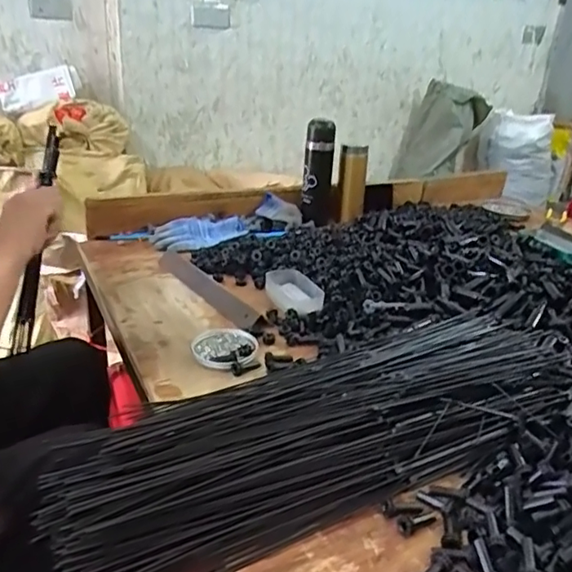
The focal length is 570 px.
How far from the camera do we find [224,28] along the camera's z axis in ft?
7.85

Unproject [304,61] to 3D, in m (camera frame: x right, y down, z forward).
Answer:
(0.088, -1.052, 2.692)

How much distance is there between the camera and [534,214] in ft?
4.56

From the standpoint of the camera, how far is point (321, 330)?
0.84m

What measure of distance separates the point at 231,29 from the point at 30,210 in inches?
78.69

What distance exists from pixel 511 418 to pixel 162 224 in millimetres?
781

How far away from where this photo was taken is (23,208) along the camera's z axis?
67.6 cm

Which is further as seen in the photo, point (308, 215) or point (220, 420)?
point (308, 215)

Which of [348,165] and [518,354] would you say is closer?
[518,354]

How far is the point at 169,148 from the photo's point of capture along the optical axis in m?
2.62

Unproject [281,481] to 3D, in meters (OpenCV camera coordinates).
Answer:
(-0.004, 0.183, 0.539)

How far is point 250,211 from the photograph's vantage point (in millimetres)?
1240

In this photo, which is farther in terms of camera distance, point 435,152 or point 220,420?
point 435,152

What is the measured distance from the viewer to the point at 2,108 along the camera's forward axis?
223.2 centimetres

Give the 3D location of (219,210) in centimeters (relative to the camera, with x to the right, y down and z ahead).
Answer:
(-14.3, -16.0, 122.7)

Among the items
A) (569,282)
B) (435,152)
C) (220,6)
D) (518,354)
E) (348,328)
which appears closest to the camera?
(518,354)

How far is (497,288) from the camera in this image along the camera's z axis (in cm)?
94.0

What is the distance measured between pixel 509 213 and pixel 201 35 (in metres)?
1.64

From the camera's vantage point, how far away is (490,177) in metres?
1.49

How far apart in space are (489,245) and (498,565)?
2.282ft

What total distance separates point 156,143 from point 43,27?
625mm

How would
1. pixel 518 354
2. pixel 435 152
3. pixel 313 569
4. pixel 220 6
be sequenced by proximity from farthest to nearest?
pixel 435 152 → pixel 220 6 → pixel 518 354 → pixel 313 569

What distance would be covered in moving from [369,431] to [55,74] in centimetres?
226.5
